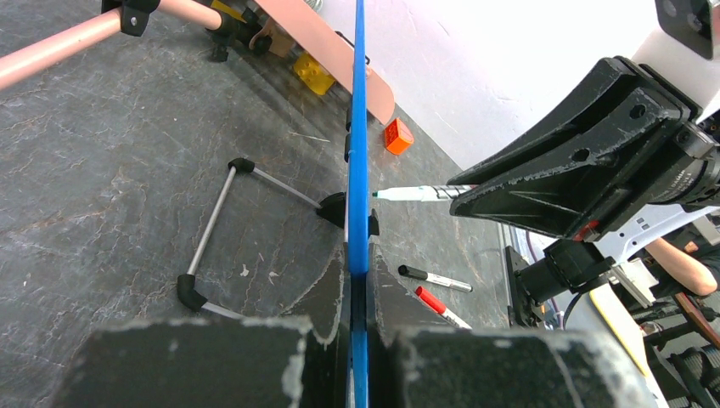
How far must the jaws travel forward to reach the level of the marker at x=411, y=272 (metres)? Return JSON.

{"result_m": 0.131}

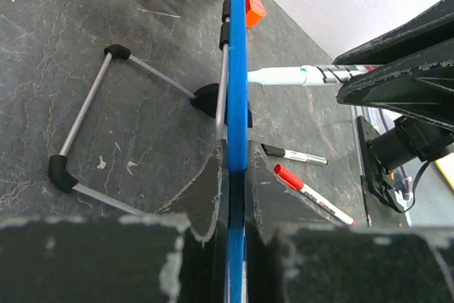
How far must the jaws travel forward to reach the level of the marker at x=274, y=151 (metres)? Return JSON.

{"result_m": 0.149}

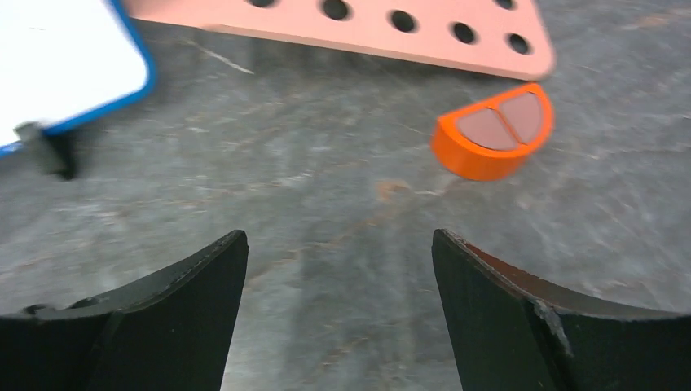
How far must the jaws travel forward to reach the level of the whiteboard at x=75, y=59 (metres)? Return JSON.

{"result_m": 0.113}

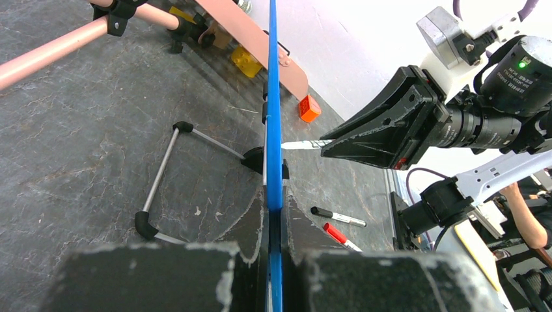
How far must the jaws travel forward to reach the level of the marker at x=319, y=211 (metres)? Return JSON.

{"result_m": 0.129}

